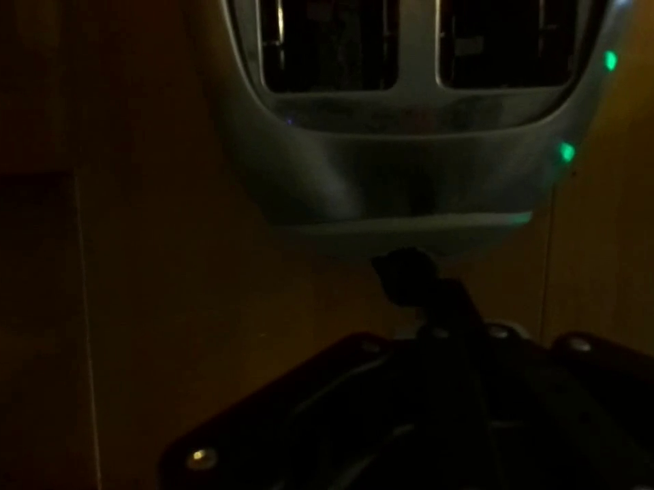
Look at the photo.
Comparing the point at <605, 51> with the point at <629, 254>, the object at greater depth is the point at <629, 254>.
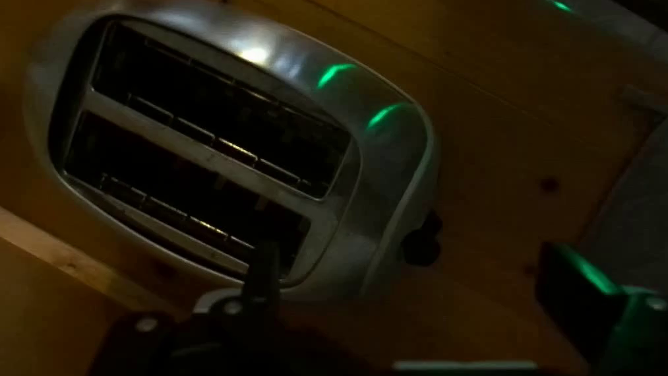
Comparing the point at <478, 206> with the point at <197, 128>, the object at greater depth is the point at <478, 206>.
